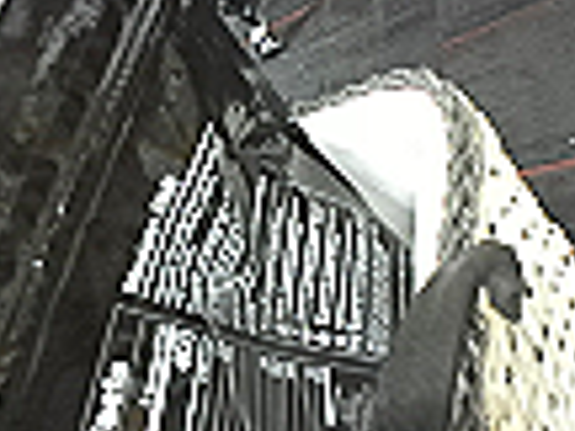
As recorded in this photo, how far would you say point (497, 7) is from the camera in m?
0.89

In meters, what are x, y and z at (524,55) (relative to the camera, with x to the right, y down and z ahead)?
(0.426, -0.287, 0.837)

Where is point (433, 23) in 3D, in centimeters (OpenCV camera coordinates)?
(30.7, -40.1, 97.7)

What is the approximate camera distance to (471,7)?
36.54 inches

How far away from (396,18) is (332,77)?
19.1cm

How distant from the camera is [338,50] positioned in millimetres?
1136

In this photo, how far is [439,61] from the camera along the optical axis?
95.1cm

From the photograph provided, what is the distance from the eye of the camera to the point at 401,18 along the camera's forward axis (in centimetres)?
103.6

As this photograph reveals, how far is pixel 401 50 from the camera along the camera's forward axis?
1.01m

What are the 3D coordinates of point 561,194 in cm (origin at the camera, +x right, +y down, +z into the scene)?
(44.3, -3.4, 75.0)

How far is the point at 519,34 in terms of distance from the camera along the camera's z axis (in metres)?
0.85

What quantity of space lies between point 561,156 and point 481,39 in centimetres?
28.9

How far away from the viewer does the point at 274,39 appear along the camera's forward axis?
1.29 metres

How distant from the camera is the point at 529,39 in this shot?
839 millimetres
